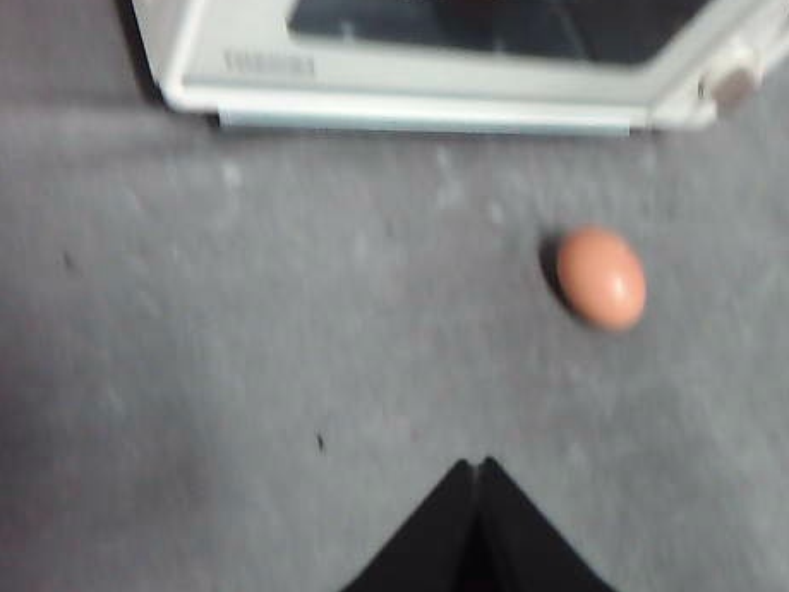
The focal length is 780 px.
### Am I to the right of the egg @ [602, 278], meaning I should slide left?
a) No b) Yes
a)

### Am I to the right of the toaster oven @ [431, 35], meaning I should slide left?
a) No b) Yes
b)

### Along the approach direction, how far must the gripper still advance to reach the egg @ [602, 278]?
a) 27.5 inches b) 11.6 inches c) 17.8 inches d) 42.4 inches
b)

